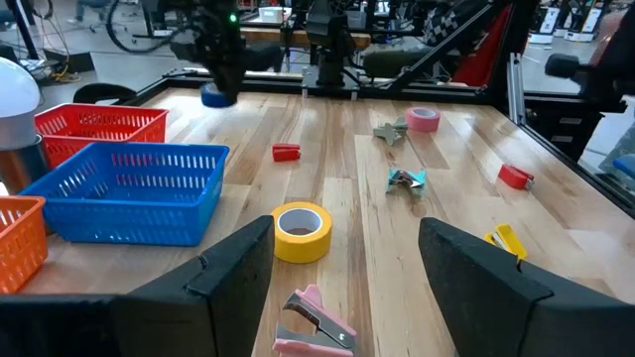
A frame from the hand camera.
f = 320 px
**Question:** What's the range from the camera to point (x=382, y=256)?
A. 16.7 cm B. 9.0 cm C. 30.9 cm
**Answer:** C

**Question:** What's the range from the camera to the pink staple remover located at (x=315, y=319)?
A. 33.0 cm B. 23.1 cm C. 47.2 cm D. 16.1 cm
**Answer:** B

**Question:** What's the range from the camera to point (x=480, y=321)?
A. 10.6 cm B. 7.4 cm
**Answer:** B

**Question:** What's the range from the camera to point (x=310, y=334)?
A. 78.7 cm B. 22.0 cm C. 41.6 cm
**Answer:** B

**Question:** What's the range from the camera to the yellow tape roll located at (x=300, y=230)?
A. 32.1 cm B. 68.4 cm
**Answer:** A

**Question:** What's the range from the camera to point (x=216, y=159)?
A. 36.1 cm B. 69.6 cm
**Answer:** A

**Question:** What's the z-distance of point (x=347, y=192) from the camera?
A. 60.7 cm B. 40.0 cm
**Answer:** B

